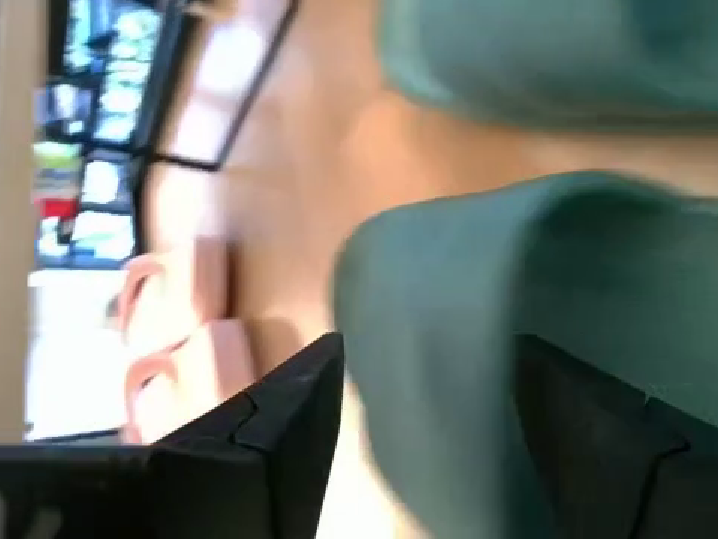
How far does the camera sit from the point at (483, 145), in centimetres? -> Somewhere near 18 cm.
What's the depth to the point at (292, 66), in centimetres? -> About 33 cm from the camera.
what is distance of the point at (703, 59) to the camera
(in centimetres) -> That's 11 cm.
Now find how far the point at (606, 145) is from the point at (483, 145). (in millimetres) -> About 50 mm.
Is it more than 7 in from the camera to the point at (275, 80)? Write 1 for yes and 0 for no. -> 1
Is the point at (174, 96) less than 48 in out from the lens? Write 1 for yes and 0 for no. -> 1
